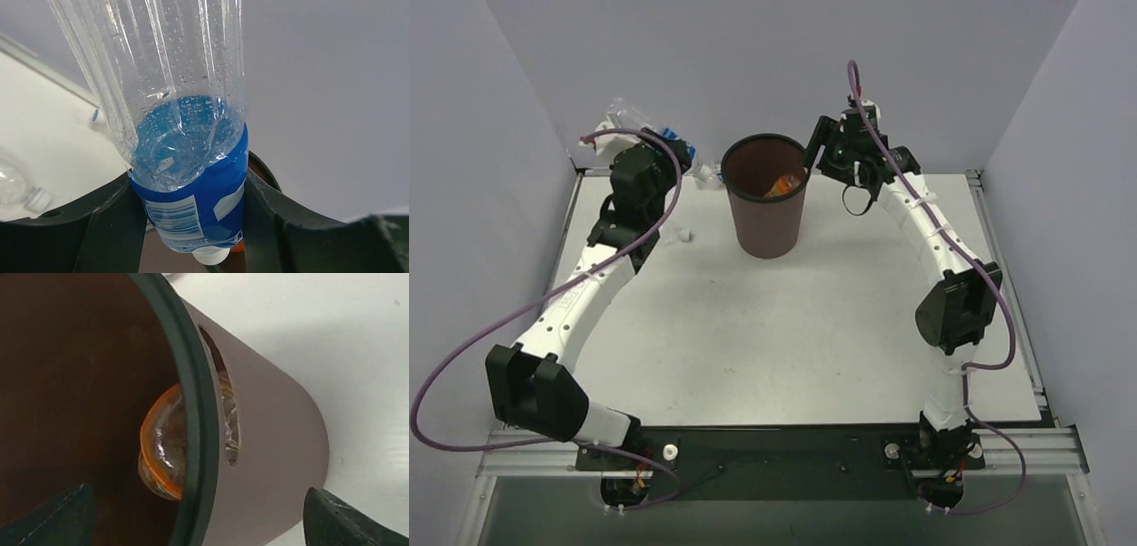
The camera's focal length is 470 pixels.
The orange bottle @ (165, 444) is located 8.1 centimeters from the end effector's fingertips.
